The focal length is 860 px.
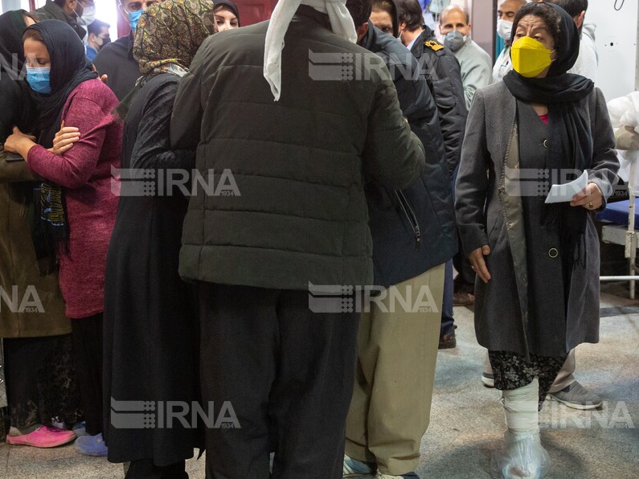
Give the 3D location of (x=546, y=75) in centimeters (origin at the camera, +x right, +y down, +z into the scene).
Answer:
(71, -51, 265)

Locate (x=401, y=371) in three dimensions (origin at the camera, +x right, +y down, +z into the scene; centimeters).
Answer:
(25, 40, 257)

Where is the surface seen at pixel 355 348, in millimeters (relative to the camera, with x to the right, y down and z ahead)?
(95, 285, 2234)

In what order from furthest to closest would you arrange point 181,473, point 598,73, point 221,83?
point 598,73 > point 181,473 > point 221,83

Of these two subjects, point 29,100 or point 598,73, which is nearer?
point 29,100

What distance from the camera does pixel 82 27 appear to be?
413 cm

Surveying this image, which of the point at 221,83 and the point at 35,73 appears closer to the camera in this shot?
the point at 221,83

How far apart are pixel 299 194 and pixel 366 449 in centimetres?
106

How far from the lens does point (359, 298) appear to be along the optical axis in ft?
7.10

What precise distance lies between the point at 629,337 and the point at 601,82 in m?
1.68

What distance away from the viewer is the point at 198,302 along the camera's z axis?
229 cm

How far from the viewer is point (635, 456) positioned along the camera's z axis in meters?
2.91

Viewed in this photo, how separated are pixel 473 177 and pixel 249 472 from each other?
118cm

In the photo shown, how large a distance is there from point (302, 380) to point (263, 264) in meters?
0.34

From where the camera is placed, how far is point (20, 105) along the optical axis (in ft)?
10.1

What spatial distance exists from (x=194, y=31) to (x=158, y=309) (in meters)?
0.75

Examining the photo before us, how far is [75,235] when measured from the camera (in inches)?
118

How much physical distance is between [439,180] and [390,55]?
1.31 feet

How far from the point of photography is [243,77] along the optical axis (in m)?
1.98

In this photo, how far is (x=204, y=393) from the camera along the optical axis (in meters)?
2.20

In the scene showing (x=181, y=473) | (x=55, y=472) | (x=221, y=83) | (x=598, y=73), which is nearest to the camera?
(x=221, y=83)

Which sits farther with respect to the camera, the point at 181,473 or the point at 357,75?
the point at 181,473

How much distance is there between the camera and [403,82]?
7.98 ft
